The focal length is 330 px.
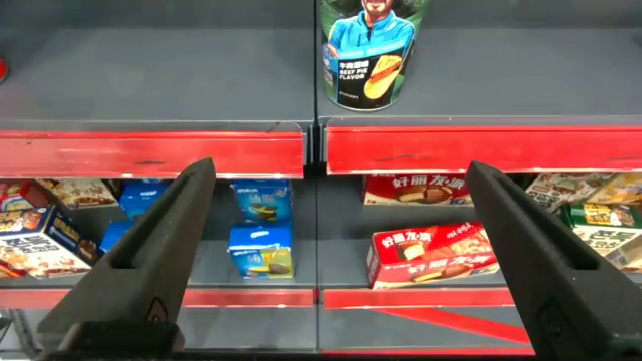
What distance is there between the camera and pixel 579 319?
69mm

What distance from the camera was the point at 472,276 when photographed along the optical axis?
565mm

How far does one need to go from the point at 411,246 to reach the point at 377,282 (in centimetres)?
8.5

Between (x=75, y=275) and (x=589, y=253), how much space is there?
28.06 inches

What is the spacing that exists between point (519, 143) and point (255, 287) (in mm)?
457

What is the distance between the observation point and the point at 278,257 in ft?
1.659

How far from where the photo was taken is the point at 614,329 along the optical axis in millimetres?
63

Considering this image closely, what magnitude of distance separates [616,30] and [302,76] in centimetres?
31.6

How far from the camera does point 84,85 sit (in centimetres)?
28.5

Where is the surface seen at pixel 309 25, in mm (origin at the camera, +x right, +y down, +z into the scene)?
(-10, -157, 333)

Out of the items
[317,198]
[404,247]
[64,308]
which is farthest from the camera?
[317,198]

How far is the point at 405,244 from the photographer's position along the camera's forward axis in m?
0.505

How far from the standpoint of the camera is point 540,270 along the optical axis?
82mm

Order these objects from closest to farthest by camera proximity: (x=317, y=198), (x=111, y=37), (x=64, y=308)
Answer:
(x=64, y=308) < (x=111, y=37) < (x=317, y=198)

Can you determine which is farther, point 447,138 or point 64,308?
point 447,138

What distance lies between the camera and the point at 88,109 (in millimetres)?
266

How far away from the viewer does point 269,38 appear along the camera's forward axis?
0.320 metres

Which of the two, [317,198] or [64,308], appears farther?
[317,198]

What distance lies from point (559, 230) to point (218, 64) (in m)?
0.288

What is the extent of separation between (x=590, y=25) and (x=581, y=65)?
0.247ft

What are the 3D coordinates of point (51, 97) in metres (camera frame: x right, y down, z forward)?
(-0.228, -0.070, 0.276)

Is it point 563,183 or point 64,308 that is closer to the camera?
point 64,308

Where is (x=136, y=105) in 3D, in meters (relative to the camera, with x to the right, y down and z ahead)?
(-0.150, -0.061, 0.268)
